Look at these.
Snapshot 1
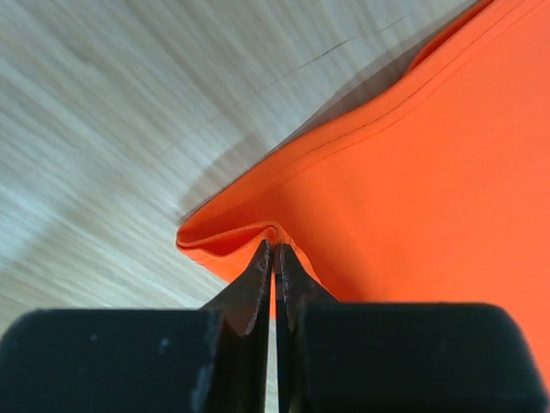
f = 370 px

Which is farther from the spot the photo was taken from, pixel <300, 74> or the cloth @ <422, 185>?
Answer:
cloth @ <422, 185>
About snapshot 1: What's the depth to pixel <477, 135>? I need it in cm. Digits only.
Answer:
19.4
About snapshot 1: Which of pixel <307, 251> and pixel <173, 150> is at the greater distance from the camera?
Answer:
pixel <307, 251>
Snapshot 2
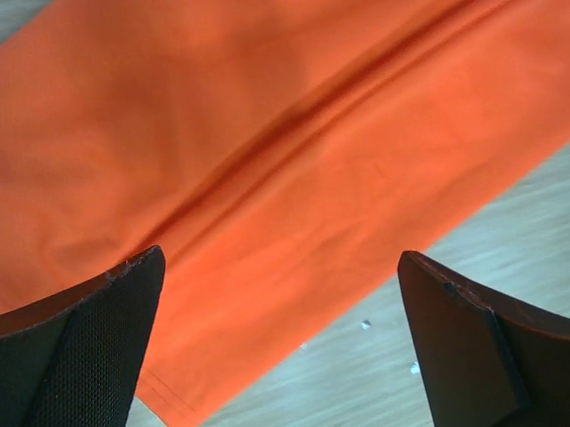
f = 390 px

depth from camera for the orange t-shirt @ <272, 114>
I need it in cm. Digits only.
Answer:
19.8
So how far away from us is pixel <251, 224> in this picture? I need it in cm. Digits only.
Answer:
22.1
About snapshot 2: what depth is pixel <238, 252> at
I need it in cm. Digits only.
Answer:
22.7
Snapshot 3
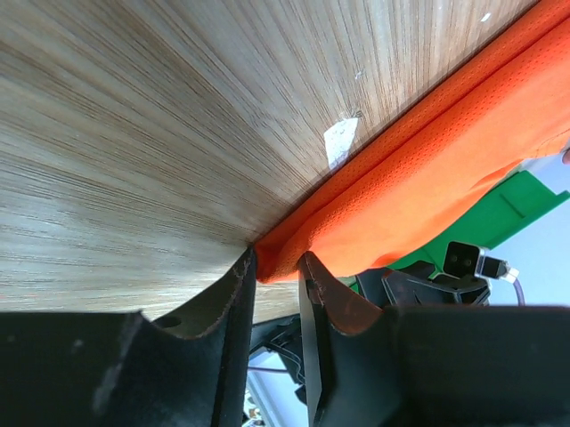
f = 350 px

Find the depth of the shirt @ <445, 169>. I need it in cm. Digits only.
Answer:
15.7
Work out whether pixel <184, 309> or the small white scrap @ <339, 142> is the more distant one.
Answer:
small white scrap @ <339, 142>
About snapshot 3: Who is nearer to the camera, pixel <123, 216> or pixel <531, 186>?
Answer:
pixel <123, 216>
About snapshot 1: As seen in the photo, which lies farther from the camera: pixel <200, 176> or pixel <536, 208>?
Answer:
pixel <536, 208>
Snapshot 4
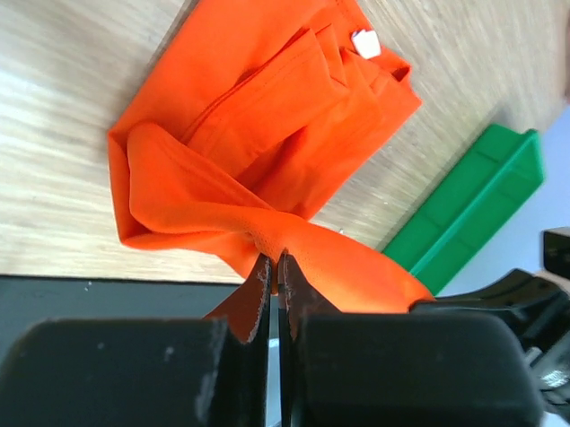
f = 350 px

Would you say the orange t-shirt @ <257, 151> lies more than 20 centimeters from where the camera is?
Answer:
Yep
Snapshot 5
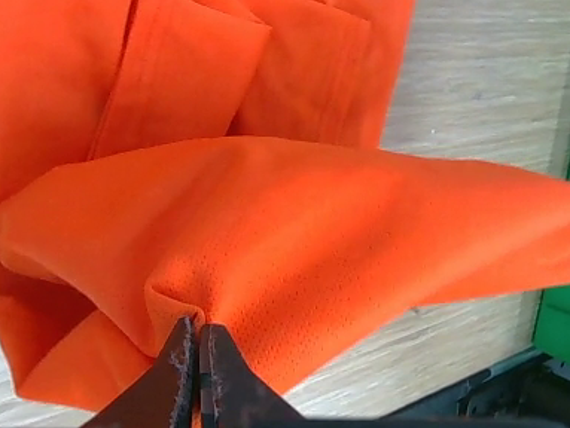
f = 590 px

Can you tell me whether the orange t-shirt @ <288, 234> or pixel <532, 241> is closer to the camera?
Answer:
orange t-shirt @ <288, 234>
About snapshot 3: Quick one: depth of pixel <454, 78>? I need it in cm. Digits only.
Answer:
11.3
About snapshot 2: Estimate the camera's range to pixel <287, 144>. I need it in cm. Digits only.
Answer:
20.6
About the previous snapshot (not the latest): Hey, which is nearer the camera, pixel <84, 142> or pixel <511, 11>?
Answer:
pixel <84, 142>
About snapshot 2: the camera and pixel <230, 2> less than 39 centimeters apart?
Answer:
Yep
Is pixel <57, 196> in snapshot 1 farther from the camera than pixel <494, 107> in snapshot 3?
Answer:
Yep
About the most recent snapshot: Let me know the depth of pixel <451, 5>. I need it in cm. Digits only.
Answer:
40.7
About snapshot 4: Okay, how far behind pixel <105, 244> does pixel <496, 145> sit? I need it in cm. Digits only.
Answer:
23.3
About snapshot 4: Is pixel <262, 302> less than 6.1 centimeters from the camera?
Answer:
Nope
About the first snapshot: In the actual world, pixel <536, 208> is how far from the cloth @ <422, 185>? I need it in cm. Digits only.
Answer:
9.4
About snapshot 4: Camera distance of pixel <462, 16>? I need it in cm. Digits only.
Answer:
34.9
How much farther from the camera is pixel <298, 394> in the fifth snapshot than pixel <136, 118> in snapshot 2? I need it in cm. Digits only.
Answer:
22.1
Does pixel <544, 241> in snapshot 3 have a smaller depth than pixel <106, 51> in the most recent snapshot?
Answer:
Nope
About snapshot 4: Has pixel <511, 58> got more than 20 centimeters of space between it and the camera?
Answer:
Yep
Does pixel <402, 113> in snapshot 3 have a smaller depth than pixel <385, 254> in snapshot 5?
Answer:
Yep
